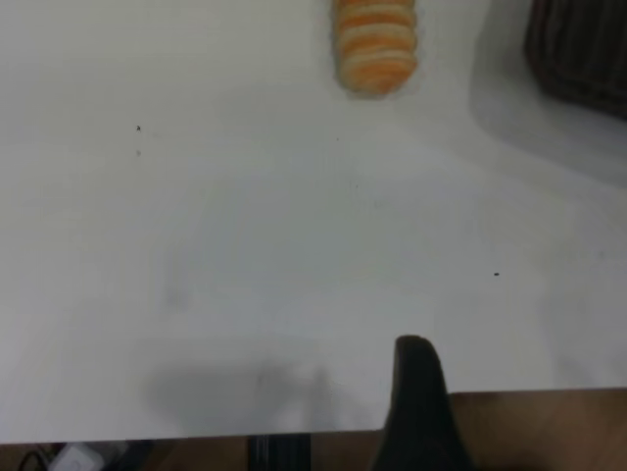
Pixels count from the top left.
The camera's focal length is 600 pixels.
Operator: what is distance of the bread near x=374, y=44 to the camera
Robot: About 0.452 m.
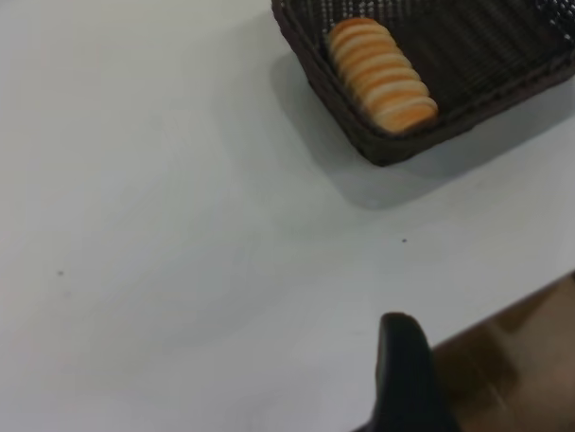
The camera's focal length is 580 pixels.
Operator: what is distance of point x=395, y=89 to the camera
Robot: About 0.484 m.
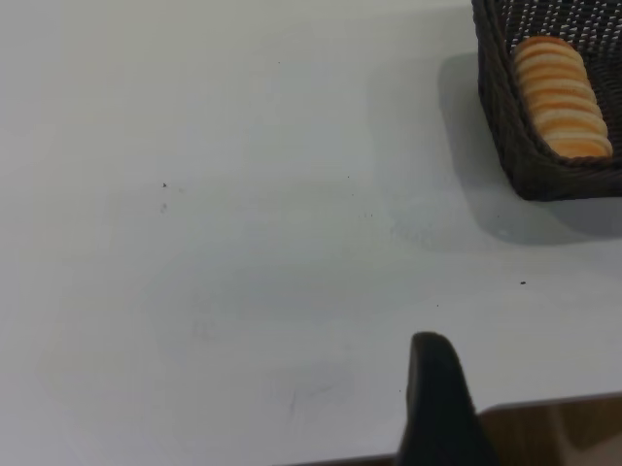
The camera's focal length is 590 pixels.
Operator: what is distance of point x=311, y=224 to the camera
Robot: About 0.484 m.
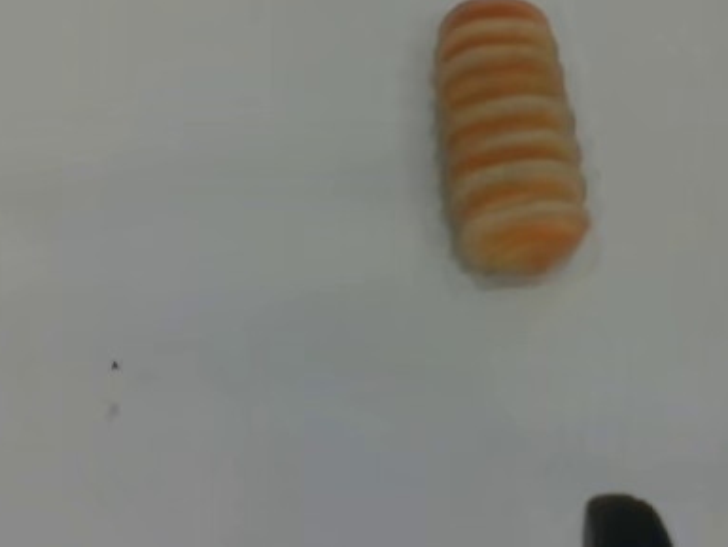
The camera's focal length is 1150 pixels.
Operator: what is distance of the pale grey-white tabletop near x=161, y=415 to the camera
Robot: About 0.504 m.
